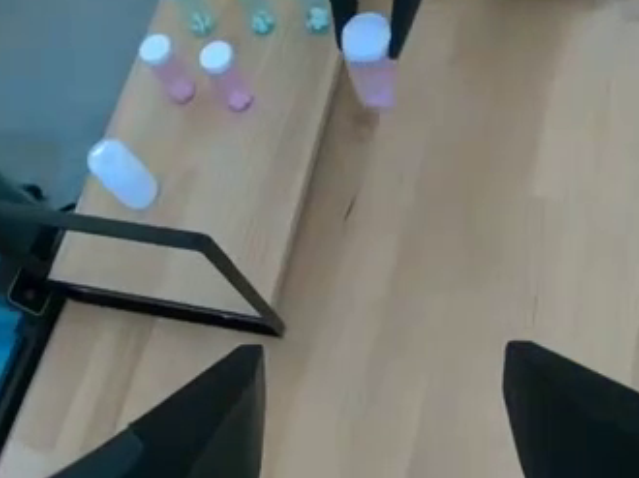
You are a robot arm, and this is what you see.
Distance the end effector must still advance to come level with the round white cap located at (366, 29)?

0.265 meters.

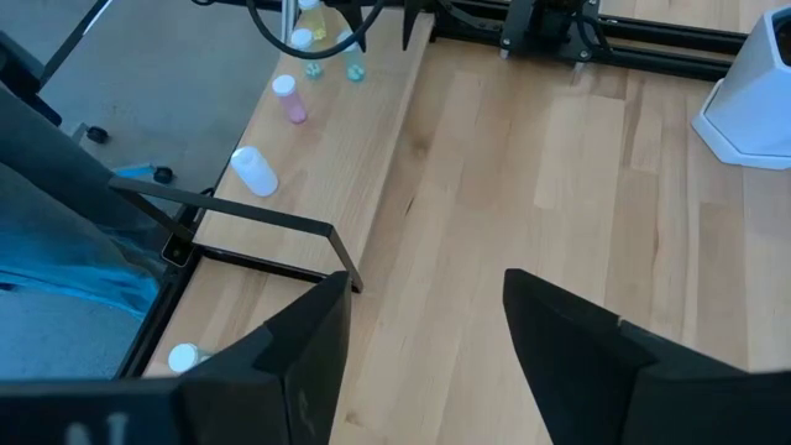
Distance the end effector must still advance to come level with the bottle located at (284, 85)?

0.389 meters.

